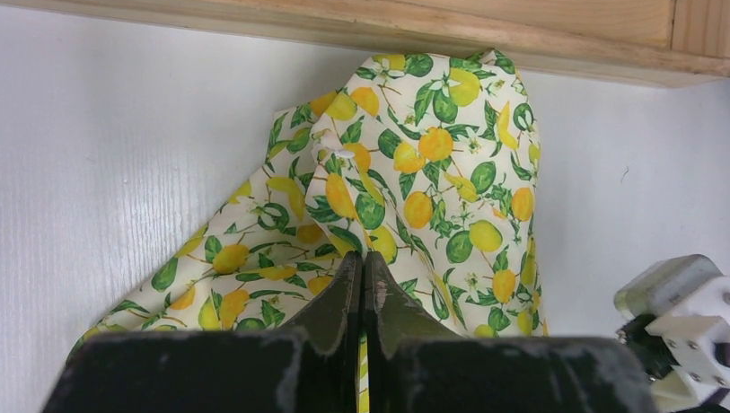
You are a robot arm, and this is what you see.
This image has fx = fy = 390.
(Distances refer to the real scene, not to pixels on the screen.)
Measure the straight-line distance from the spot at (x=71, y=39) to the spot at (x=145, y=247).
0.130 m

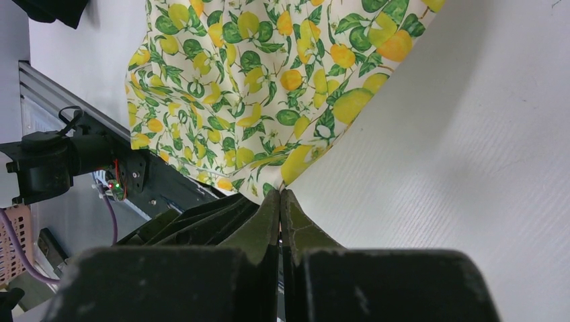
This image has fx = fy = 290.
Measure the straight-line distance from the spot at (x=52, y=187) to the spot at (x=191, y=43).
0.287 m

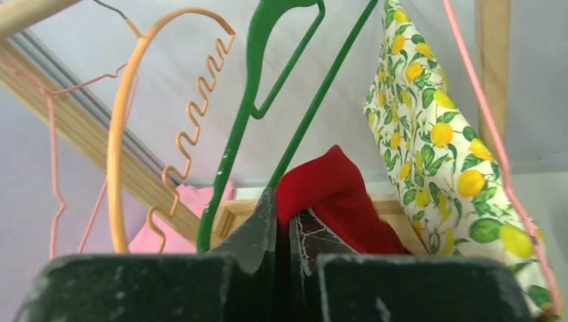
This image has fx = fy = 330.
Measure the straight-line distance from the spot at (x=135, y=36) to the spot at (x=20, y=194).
0.389 m

